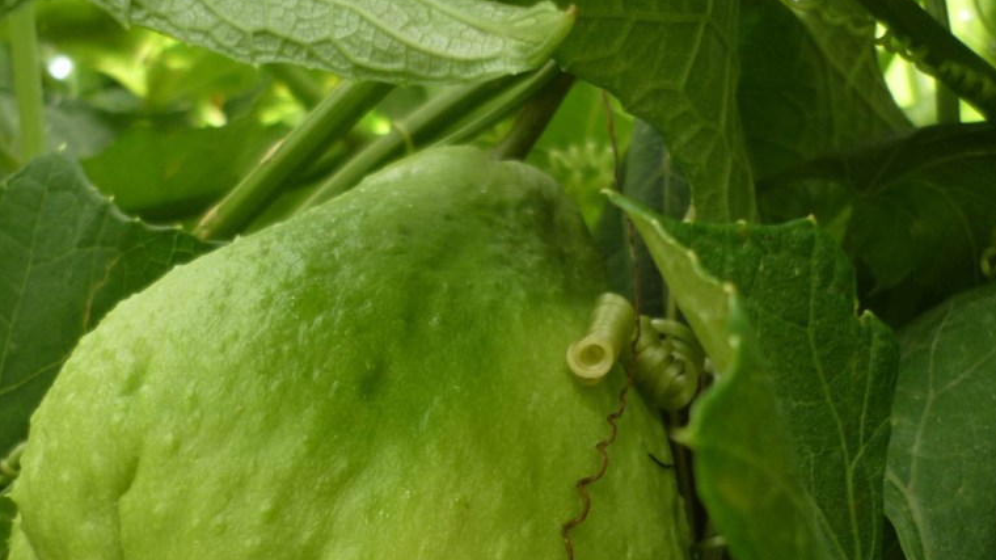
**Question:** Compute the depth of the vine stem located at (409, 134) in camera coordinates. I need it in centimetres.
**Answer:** It's about 39.5 cm away.

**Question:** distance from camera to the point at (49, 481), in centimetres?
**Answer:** About 30.9 cm.

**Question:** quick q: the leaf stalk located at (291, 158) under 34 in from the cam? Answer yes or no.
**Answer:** Yes

